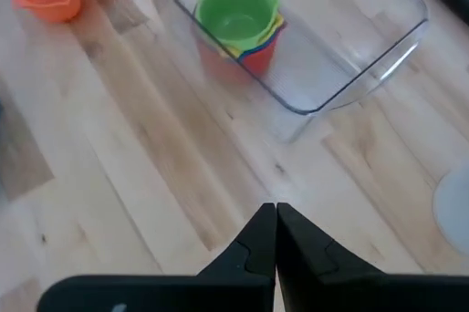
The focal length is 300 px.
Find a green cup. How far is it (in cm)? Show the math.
Location: (238, 19)
Edges: (203, 25), (270, 25)
Size in the image = 270 - 203 = 67 px
Actual size ≈ 6.2 cm
Distance = focal length * actual size / size in the image = 300 * 6.2 / 67 = 27.8 cm
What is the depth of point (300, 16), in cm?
35.9
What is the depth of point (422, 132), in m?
0.320
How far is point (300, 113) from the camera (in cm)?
32.2
